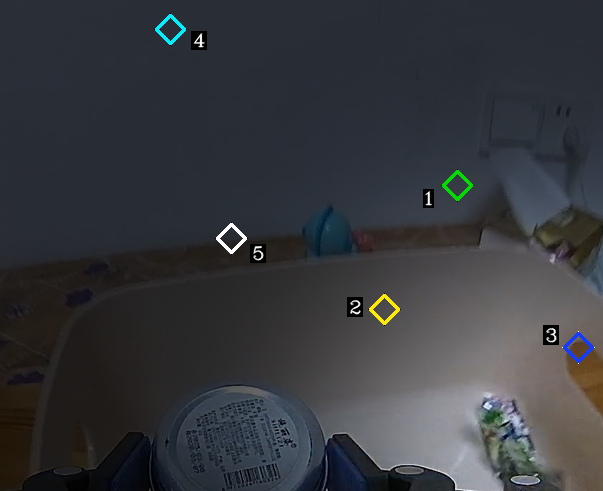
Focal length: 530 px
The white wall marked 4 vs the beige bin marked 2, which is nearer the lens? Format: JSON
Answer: {"result": "beige bin"}
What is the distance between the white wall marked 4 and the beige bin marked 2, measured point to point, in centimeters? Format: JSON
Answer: {"result_cm": 33.8}
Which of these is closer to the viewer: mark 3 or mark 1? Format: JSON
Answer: {"result": "mark 3"}
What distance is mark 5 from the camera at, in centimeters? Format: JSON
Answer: {"result_cm": 58.3}
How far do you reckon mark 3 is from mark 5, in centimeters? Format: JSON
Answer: {"result_cm": 38.6}
